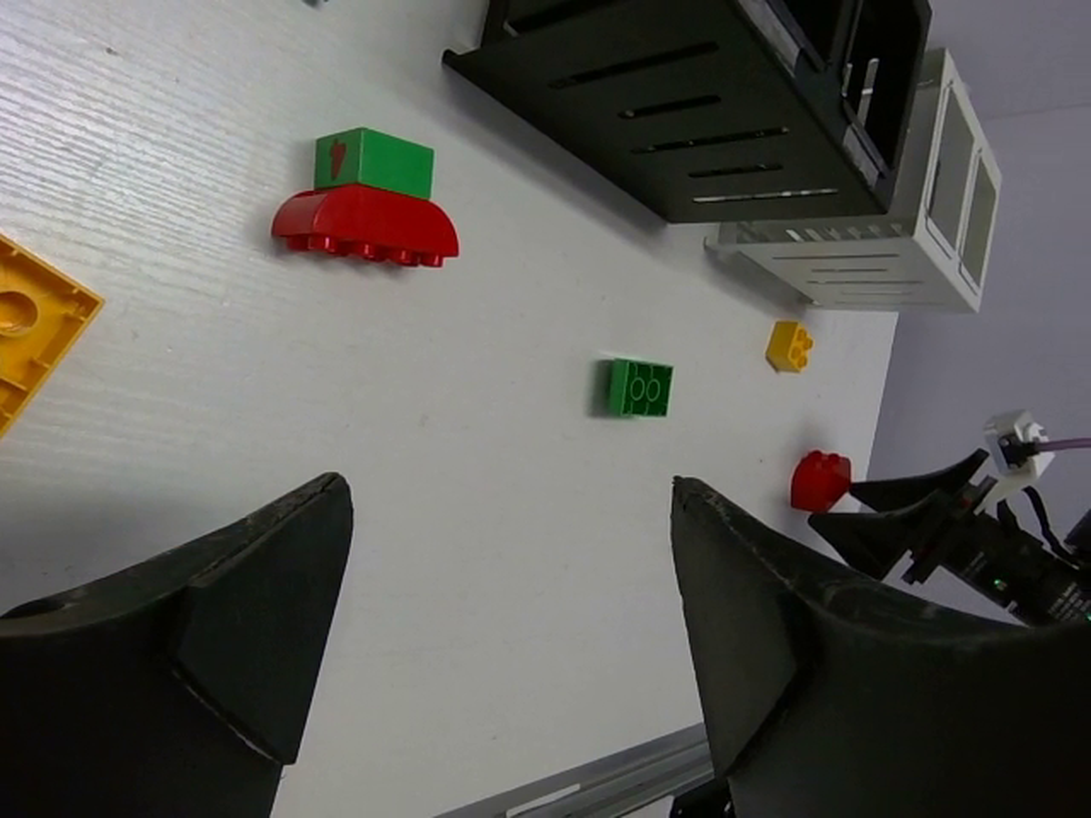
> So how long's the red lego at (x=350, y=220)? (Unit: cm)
6.5 centimetres
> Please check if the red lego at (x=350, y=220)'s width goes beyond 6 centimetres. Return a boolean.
False
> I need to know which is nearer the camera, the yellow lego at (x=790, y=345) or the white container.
The white container
